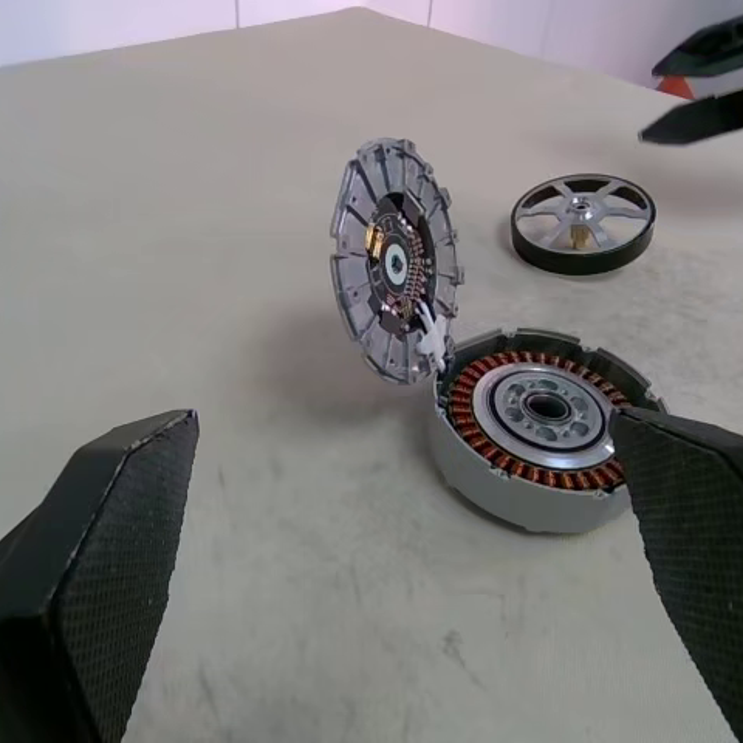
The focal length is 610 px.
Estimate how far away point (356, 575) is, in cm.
17.7
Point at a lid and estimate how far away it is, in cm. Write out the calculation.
Pixel: (395, 270)
Endpoints: (374, 142), (415, 381)
Size in the image = √((415 - 374)² + (381 - 142)²) = 242 px
Actual size ≈ 7.2 cm
Depth = focal length × actual size / size in the image = 610 × 7.2 / 242 = 18.1 cm
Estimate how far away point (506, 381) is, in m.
0.21
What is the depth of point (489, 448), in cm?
18.8
